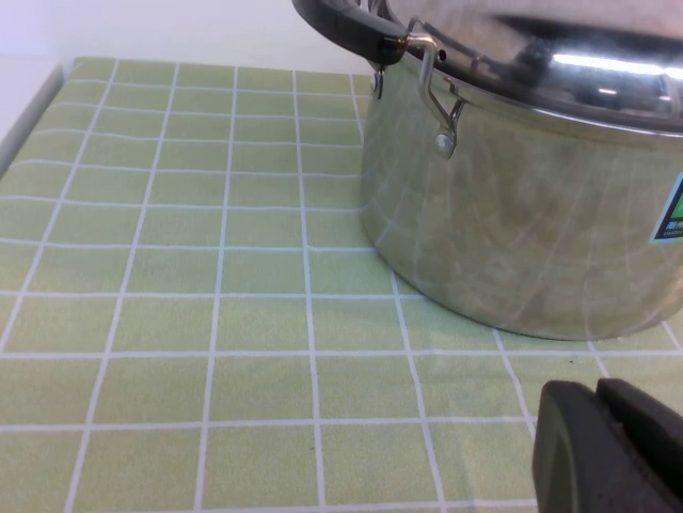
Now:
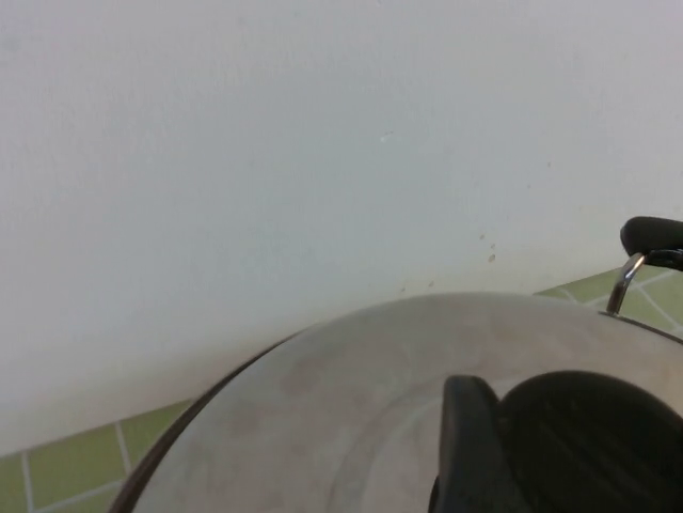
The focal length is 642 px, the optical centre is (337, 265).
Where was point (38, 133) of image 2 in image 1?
out of view
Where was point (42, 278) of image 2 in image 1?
out of view
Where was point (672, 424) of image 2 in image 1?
on the gripper
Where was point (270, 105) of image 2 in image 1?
out of view
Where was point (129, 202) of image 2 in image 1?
out of view
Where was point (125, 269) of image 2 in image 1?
out of view
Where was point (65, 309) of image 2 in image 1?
out of view
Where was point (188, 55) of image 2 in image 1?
out of view
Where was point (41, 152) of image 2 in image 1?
out of view
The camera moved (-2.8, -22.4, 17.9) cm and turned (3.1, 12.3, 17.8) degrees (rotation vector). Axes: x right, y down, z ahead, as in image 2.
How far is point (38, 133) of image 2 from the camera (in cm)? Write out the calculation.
Same point in image 1: out of view, so can't triangulate
Estimated depth ≈ 27.6 cm
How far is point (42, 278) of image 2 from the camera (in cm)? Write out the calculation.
Same point in image 1: out of view, so can't triangulate
Estimated depth ≈ 33.1 cm
